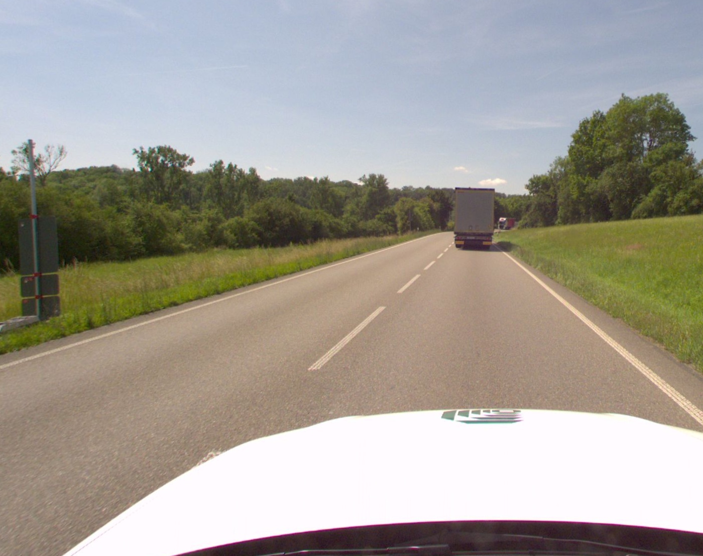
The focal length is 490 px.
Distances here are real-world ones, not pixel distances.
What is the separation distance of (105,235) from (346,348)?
43.9 meters

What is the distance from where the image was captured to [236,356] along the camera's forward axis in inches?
250

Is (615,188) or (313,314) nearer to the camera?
(313,314)

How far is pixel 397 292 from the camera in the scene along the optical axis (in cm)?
1108

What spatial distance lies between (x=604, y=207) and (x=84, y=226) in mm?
62255

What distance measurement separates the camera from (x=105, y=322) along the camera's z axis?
907cm

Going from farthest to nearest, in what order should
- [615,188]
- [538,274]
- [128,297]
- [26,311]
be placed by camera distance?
1. [615,188]
2. [538,274]
3. [128,297]
4. [26,311]

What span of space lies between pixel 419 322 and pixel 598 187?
209 feet

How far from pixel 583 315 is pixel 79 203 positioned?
4239cm

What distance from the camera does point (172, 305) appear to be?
35.1ft

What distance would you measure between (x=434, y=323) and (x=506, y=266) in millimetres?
10970

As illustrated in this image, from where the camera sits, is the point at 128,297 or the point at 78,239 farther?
the point at 78,239

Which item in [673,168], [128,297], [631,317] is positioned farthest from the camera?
[673,168]

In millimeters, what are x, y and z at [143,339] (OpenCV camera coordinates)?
(-2664, 773, 7687)

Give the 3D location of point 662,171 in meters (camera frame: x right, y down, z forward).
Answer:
(36.38, -12.07, 49.69)

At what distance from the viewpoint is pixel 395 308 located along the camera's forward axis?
9.09 m

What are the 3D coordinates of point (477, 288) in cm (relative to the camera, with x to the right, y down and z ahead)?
(301, 28, 1123)

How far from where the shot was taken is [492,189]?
95.0 feet

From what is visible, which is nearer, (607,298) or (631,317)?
(631,317)

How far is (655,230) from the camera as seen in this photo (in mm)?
24812

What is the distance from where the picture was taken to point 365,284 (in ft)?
41.8

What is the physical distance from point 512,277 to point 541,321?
641 cm

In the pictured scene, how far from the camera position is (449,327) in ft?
23.6
